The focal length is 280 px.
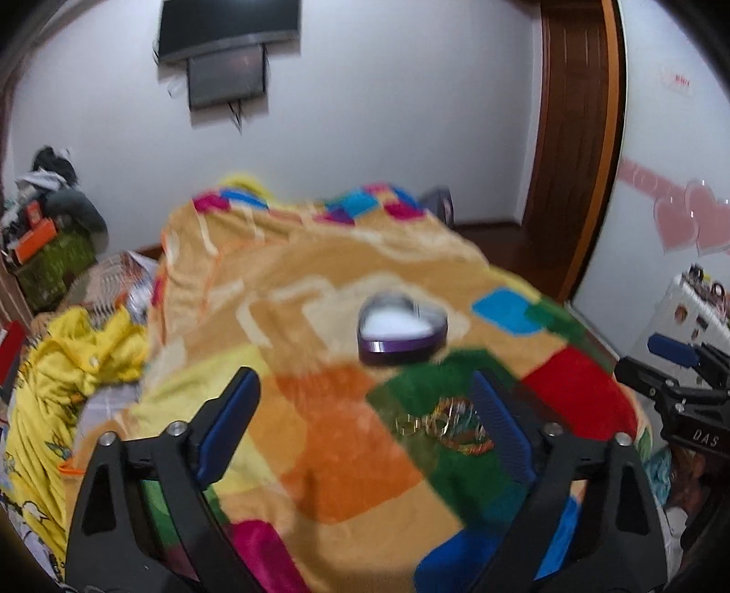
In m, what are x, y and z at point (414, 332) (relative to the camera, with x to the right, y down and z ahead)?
(0.052, 0.042, 0.303)

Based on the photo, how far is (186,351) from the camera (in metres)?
0.30

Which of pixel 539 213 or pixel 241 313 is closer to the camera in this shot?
pixel 241 313

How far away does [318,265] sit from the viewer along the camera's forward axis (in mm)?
415

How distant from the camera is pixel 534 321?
327 millimetres

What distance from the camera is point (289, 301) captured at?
368 millimetres

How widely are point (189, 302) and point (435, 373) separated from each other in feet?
1.53

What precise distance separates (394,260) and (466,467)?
1.077ft

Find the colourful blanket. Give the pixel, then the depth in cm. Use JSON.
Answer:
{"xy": [319, 447], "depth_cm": 17.7}

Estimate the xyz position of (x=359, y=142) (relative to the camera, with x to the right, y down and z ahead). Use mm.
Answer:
(-38, -840, 1391)

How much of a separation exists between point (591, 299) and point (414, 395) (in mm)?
1235

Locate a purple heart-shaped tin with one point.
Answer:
(402, 330)

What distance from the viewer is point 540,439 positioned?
0.203 ft

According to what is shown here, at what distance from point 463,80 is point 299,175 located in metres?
1.20

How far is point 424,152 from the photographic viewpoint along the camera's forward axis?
1538mm

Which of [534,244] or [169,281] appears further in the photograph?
[534,244]

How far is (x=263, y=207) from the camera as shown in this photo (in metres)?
0.70

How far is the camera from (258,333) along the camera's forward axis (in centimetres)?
30.7

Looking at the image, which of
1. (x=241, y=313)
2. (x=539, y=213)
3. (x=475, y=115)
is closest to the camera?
(x=241, y=313)
